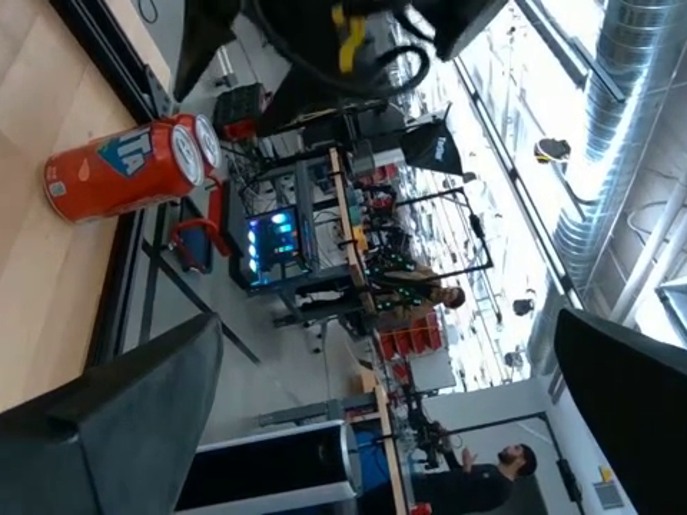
(1) Must the end effector translate rightward to align with the red can at pixel x=139, y=166?
Solution: no
